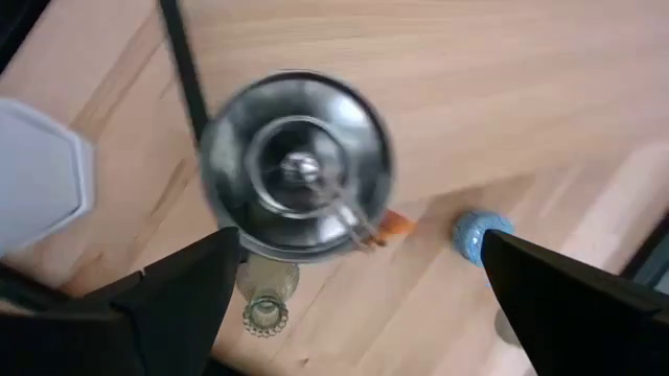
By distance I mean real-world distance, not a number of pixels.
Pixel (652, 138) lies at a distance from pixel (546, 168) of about 0.094 meters.
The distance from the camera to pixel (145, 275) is 0.072 meters.
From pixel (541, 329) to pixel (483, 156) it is 0.177 meters.
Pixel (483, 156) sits 0.239 meters from the camera.
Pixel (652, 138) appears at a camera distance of 0.260 meters.
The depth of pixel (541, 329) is 0.081 meters.
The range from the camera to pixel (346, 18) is 0.207 meters.
